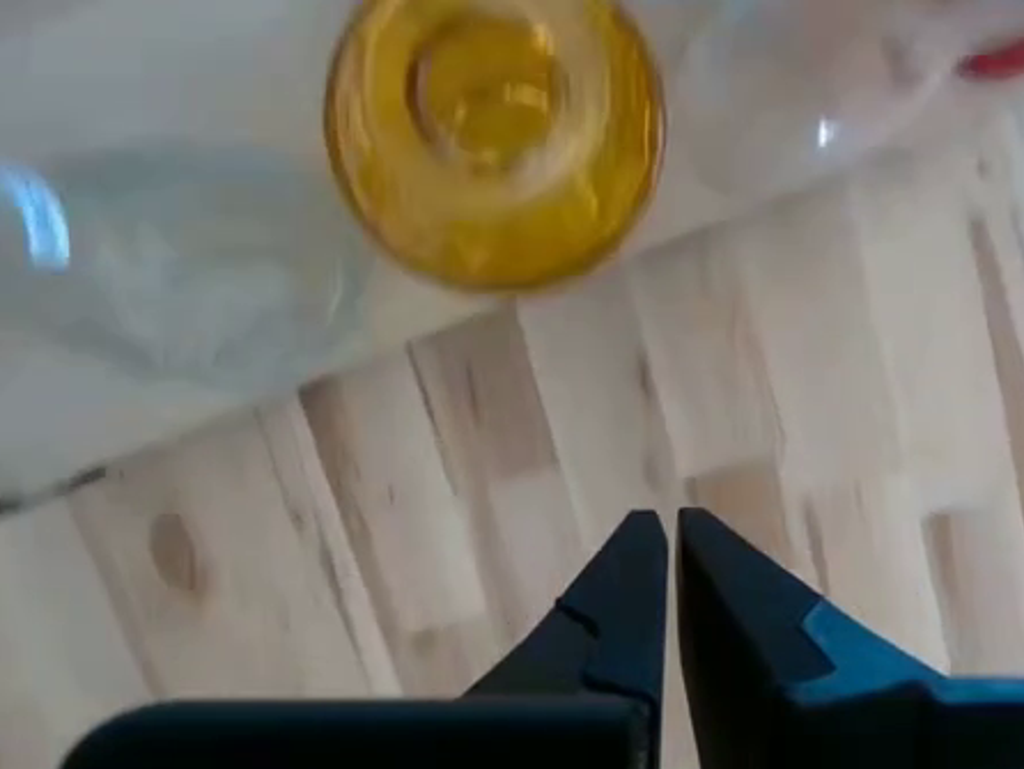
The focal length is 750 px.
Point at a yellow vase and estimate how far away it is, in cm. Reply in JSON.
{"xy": [494, 118], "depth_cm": 13.7}
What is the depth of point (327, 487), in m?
0.287
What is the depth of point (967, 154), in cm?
28.7
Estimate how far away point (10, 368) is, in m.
0.230
